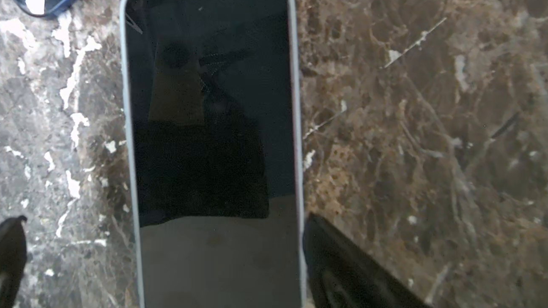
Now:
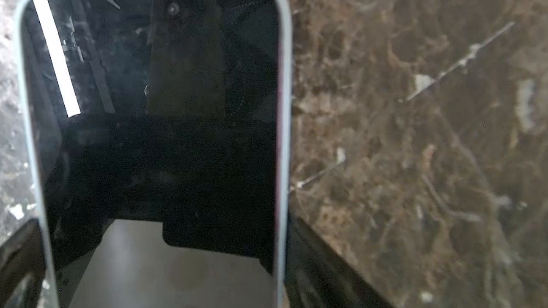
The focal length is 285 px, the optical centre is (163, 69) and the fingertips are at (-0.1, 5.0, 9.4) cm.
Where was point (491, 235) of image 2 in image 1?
[452, 168]
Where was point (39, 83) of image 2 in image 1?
[134, 48]
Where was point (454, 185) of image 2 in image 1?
[422, 129]
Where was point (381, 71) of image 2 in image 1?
[366, 47]
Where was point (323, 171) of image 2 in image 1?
[332, 117]
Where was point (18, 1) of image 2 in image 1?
out of view
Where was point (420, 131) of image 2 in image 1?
[395, 89]
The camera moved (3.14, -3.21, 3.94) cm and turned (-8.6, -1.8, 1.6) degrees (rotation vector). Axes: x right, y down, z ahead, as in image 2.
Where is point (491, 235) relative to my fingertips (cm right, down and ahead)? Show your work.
In image 1: (452, 168)
Lens distortion: small
Corrected for the turn = (452, 168) rotated by (8.6, 1.8, -1.6) degrees = (461, 116)
Parallax in y = 116 − 235 = -119 px
Pixels from centre = 116 − 69 = 47 px
Depth = (focal length × move down − pixels from centre × move ahead) ÷ parallax = (285 × (-3.21) − 47 × 3.94) ÷ (-119) = (-914.85 − 185.18) ÷ (-119) = -1100.03 ÷ (-119) = 9.2 cm
Right of the camera ≈ 10.7 cm
Down from the camera ≈ 5.1 cm
Offset = (right, down, depth) − fingertips = (10.7, 5.1, 9.2) − (-0.1, 5.0, 9.4) = (10.8, 0.1, -0.2) cm
Would the fingertips close on that exact spot? no
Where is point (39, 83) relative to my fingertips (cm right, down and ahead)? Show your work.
In image 1: (134, 48)
Lens distortion: small
Corrected for the turn = (134, 48) rotated by (8.6, 1.8, -1.6) degrees = (141, 5)
Parallax in x = 141 − 39 = 102 px
Pixels from centre = 141 − 163 = -22 px
Depth = (focal length × move right − pixels from centre × move ahead) ÷ parallax = (285 × 3.14 − (-22) × 3.94) ÷ 102 = (894.9 − (-86.68)) ÷ 102 = 981.58 ÷ 102 = 9.6 cm
Right of the camera = (x − centre x) × depth ÷ focal length = (39 − 163) × 9.6 ÷ 285 = -4.2 cm
Down from the camera = (y − centre y) × depth ÷ focal length = (83 − 69) × 9.6 ÷ 285 = 0.5 cm
Offset = (right, down, depth) − fingertips = (-4.2, 0.5, 9.6) − (-0.1, 5.0, 9.4) = (-4.1, -4.5, 0.2) cm
Would the fingertips close on that exact spot? no
